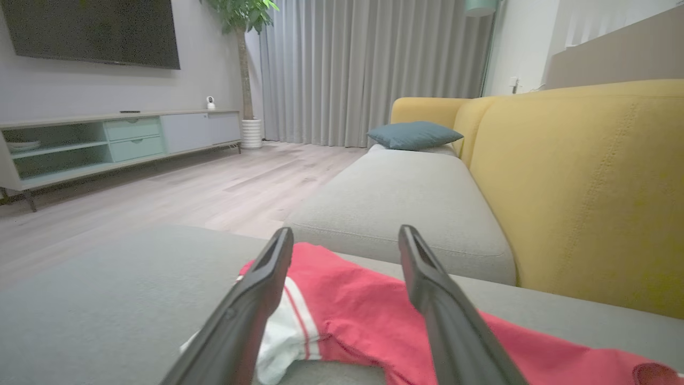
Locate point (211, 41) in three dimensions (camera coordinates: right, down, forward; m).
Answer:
(-1.448, -1.912, 2.857)

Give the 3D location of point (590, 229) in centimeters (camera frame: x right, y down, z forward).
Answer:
(40.3, 2.5, 41.5)

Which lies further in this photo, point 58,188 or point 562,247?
point 58,188

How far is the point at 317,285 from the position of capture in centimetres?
27.1

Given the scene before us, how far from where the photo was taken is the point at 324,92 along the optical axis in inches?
142.70

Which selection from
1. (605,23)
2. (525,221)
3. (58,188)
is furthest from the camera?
(58,188)

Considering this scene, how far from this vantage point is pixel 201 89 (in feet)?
9.319

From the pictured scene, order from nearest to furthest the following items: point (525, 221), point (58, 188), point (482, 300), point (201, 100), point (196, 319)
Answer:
point (196, 319) < point (482, 300) < point (525, 221) < point (58, 188) < point (201, 100)

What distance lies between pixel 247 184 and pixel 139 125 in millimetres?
925

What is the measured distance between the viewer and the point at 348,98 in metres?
3.557

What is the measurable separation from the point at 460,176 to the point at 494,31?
280.1 centimetres

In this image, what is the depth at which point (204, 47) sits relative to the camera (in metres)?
2.789

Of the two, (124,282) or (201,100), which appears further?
(201,100)

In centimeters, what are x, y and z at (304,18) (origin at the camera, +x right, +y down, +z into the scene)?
(-49.8, -254.4, 337.1)

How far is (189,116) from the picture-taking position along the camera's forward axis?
2.346m

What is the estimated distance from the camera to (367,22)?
3.176 meters

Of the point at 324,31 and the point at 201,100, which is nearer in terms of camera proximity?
the point at 201,100

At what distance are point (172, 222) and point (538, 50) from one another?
89.27 inches

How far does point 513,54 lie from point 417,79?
1408 mm

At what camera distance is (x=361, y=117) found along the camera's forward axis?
3605mm

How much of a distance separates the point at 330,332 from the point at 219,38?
3.709m

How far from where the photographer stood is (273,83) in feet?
12.462

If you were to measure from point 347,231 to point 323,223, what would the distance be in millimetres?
65
